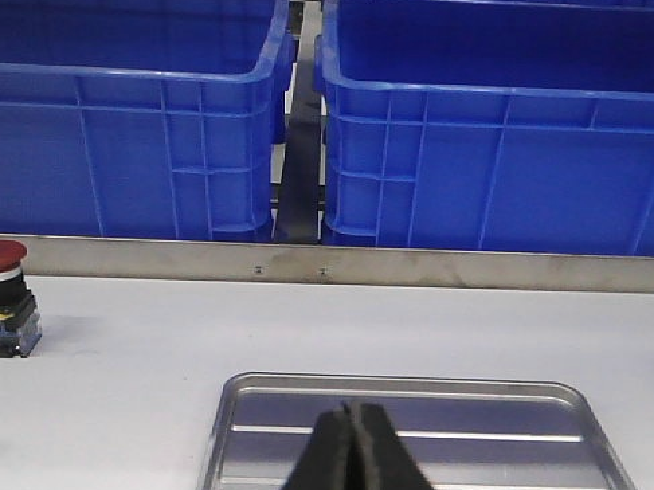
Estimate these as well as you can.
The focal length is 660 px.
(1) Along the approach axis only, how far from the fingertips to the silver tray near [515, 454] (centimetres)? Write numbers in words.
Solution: Twenty-four centimetres.
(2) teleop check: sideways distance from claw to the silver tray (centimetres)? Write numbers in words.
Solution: Right ten centimetres.
